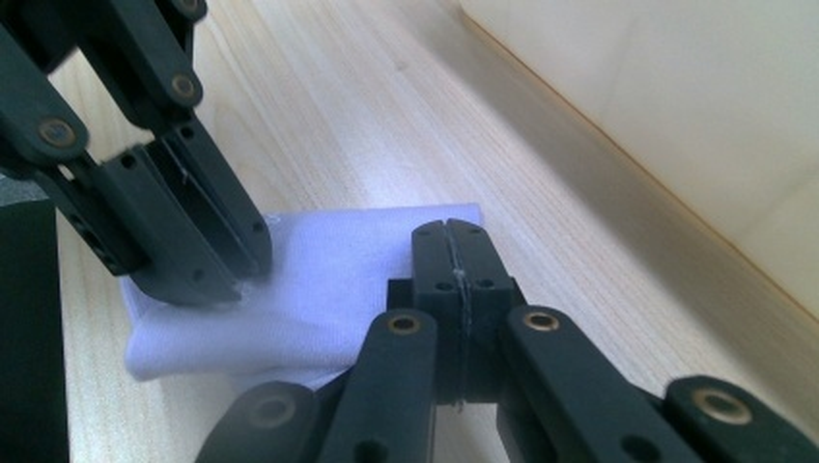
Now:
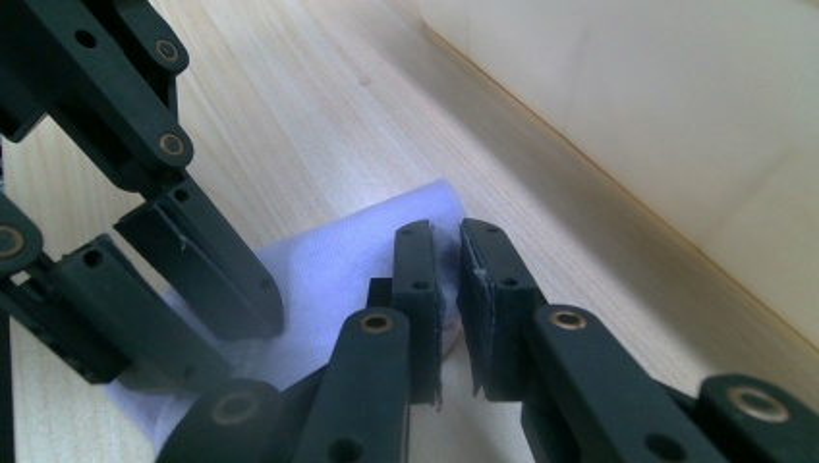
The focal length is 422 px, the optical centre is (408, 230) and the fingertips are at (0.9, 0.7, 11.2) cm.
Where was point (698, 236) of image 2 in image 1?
[733, 233]
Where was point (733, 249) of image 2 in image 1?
[769, 248]
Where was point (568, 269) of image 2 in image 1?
[599, 258]
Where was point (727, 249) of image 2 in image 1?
[762, 247]
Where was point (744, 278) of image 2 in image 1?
[779, 277]
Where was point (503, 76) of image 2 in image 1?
[540, 66]
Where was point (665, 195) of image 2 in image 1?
[702, 191]
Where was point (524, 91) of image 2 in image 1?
[562, 82]
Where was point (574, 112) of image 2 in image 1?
[613, 105]
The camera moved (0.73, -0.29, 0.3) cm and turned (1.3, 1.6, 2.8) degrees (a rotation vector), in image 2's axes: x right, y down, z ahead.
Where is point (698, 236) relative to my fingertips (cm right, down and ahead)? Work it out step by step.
Same point in image 1: (733, 233)
Lens distortion: small
Without the rotation = (733, 233) rotated by (-1.3, -1.6, -2.8) degrees = (715, 227)
Parallax in x = 715 − 698 = 17 px
Pixels from centre = 715 − 408 = 307 px
Depth = (focal length × move right − pixels from centre × move ahead) / parallax = (422 × 0.73 − 307 × 0.3) / 17 = (308.06 − 92.1) / 17 = 215.96 / 17 = 12.7 cm
Right of the camera = (x − centre x) × depth / focal length = (698 − 408) × 12.7 / 422 = 8.7 cm
Down from the camera = (y − centre y) × depth / focal length = (236 − 230) × 12.7 / 422 = 0.2 cm
From the fingertips = (right, down, depth) − fingertips = (8.7, 0.2, 12.7) − (0.9, 0.7, 11.2) = (7.8, -0.5, 1.5) cm
Would closing now pinch that exact spot? no
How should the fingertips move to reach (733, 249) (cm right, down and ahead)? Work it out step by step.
Same point in image 1: (769, 248)
Lens distortion: small
Without the rotation = (769, 248) rotated by (-1.3, -1.6, -2.8) degrees = (750, 240)
Parallax in x = 750 − 733 = 17 px
Pixels from centre = 750 − 408 = 342 px
Depth = (focal length × move right − pixels from centre × move ahead) / parallax = (422 × 0.73 − 342 × 0.3) / 17 = (308.06 − 102.6) / 17 = 205.46 / 17 = 12.1 cm
Right of the camera = (x − centre x) × depth / focal length = (733 − 408) × 12.1 / 422 = 9.3 cm
Down from the camera = (y − centre y) × depth / focal length = (249 − 230) × 12.1 / 422 = 0.5 cm
From the fingertips = (right, down, depth) − fingertips = (9.3, 0.5, 12.1) − (0.9, 0.7, 11.2) = (8.4, -0.2, 0.9) cm
Would closing now pinch that exact spot? no
